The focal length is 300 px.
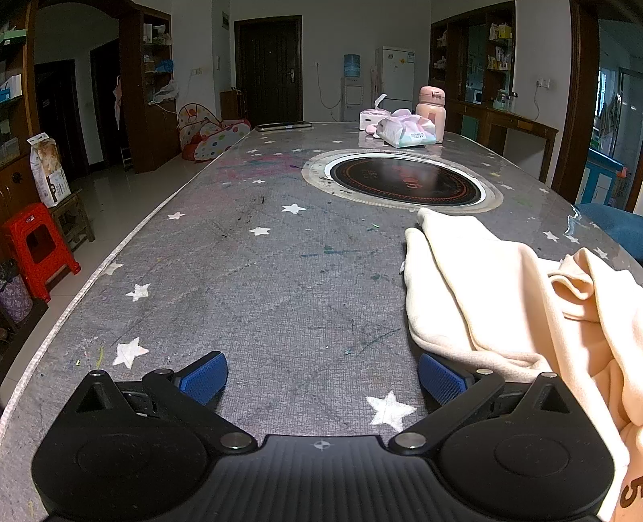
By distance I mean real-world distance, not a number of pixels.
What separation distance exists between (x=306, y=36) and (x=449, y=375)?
502.1 centimetres

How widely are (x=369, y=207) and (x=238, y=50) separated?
4.867m

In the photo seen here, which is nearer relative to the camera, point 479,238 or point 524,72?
point 479,238

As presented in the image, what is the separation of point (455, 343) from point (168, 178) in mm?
3165

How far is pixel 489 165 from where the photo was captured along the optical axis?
0.543 m

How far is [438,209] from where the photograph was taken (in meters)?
0.331

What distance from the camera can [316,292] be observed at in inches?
8.13

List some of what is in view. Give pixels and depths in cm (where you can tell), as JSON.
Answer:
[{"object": "grey star-patterned table", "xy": [280, 282], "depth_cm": 21.6}, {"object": "red stool", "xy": [37, 248]}, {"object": "round induction hob", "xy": [404, 180], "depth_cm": 42.4}, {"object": "tissue pack", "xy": [406, 131], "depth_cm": 56.6}, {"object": "cream garment", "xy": [502, 297], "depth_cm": 18.9}, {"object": "pink bottle", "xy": [431, 109], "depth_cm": 61.9}]

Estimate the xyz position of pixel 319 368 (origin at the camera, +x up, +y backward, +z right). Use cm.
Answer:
(-4.6, -15.6, -0.2)

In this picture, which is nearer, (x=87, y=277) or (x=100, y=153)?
(x=87, y=277)

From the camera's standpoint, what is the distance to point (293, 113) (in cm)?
411.4

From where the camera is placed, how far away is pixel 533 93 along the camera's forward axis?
5.742ft

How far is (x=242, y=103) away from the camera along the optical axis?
3.745 metres

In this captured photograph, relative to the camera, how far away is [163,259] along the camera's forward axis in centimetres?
24.3

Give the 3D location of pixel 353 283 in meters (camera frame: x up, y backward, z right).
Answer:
(-0.001, -0.214, 0.022)

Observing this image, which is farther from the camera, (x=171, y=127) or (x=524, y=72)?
(x=171, y=127)

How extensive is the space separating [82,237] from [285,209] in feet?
7.237

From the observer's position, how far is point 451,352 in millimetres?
135
